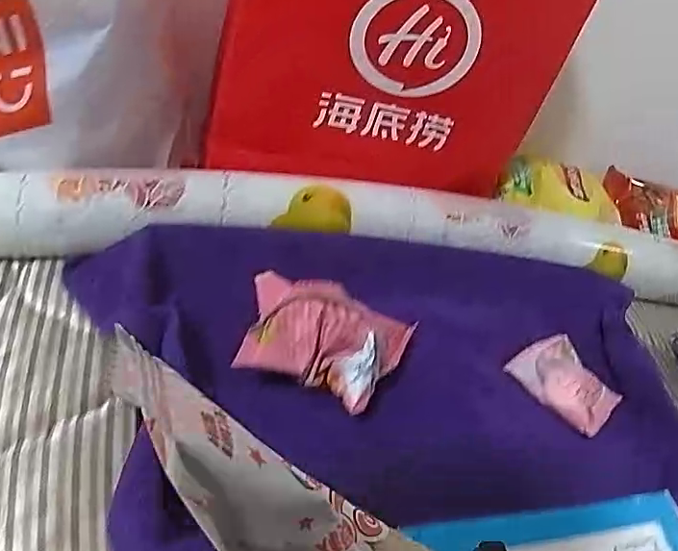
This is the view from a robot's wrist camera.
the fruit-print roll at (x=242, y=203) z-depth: 353 millimeters
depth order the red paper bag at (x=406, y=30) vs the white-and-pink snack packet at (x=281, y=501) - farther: The red paper bag
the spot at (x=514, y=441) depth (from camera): 323 millimeters
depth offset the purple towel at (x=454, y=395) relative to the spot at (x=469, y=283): -66 millimeters
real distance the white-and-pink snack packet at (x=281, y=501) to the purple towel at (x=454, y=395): 266 millimeters
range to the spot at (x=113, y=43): 303 millimeters
